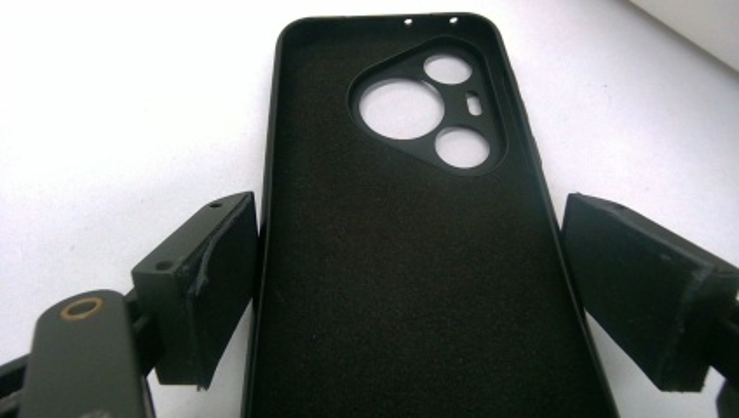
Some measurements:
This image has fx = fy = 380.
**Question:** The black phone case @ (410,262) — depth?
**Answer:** 0.093 metres

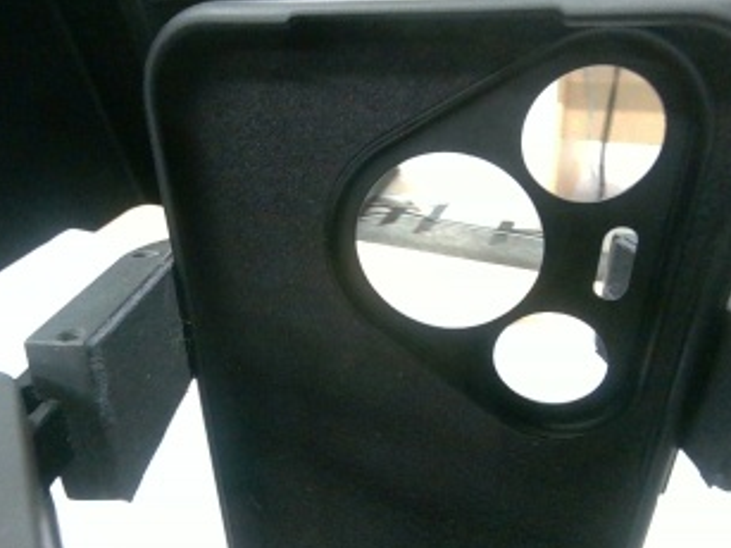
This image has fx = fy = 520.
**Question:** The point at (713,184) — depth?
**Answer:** 0.067 metres

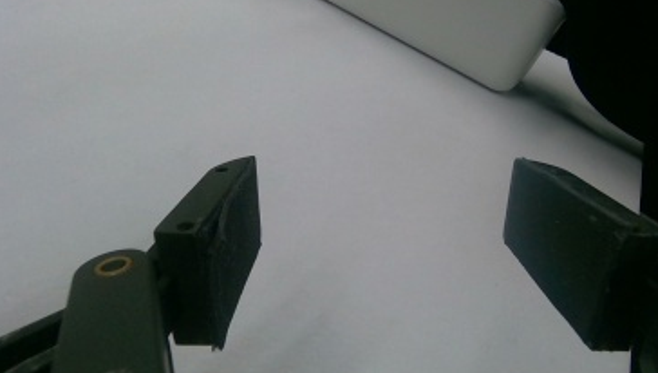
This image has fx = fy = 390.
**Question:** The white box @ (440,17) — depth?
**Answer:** 0.367 metres

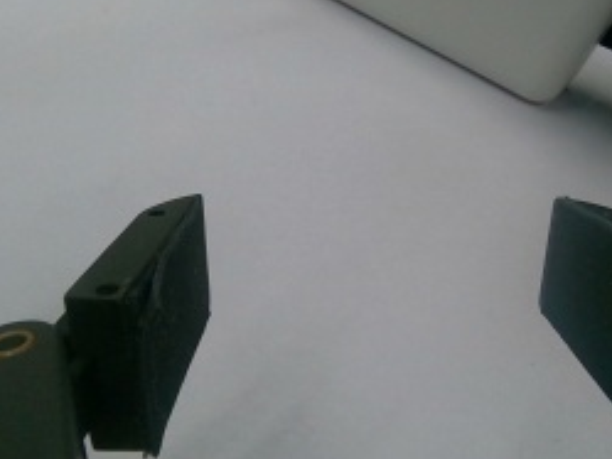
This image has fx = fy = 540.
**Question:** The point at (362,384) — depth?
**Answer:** 0.178 metres

